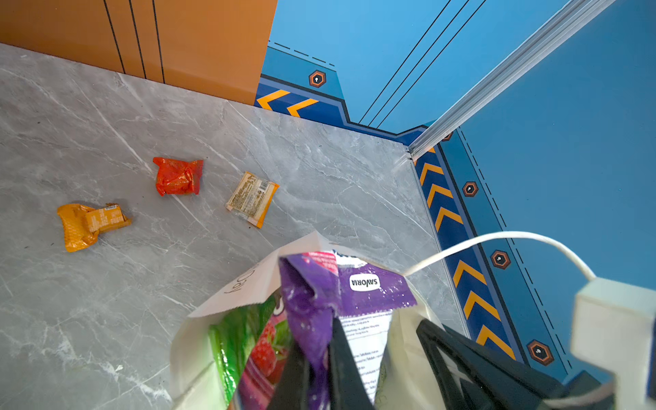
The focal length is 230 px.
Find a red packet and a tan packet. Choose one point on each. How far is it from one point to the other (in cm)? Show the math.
Red packet: at (178, 176), depth: about 41.2 cm
Tan packet: at (252, 199), depth: about 47.5 cm
Gap in the image plane: about 12.1 cm
Depth gap = 47.5 - 41.2 = 6.3 cm
Straight-line distance = sqrt(gap in the image plane^2 + depth gap^2) = sqrt(12.1^2 + 6.3^2) = 13.6 cm
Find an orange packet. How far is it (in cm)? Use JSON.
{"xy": [85, 223], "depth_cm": 34.7}
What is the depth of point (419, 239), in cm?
65.7
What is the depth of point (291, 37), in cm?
49.0
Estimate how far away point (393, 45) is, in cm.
53.2
